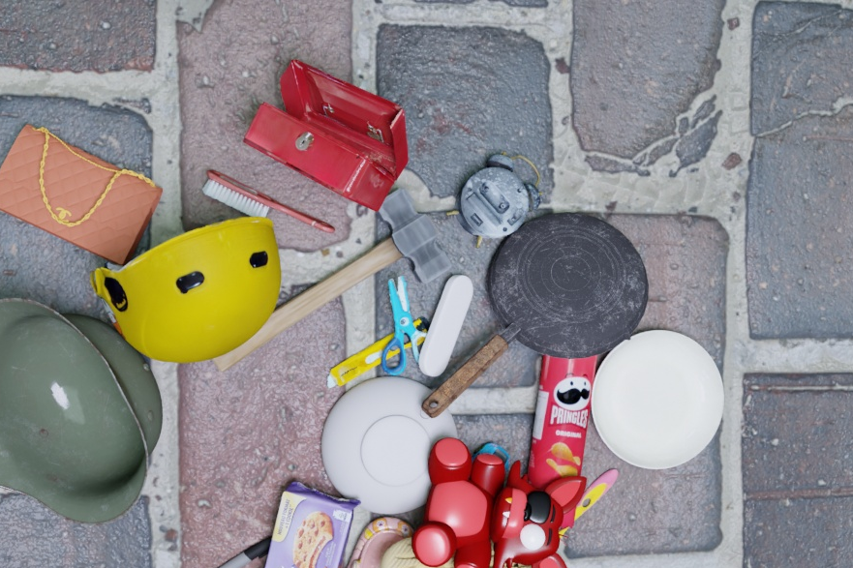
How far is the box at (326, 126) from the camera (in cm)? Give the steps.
Edge pixels: (260, 104), (396, 178)
Actual span across the view ≈ 18.3 cm
Span in the image = √((396 - 260)² + (178 - 104)²) = 155 px
Focal length ≈ 890 px
Distance = focal length × actual span / span in the image = 890 × 18.3 / 155 = 105.1 cm
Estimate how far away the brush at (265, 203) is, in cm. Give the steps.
Edge pixels: (207, 172), (333, 233)
Actual span across the view ≈ 17.5 cm
Span in the image = √((333 - 207)² + (233 - 172)²) = 140 px
Distance = focal length × actual span / span in the image = 890 × 17.5 / 140 = 111.2 cm
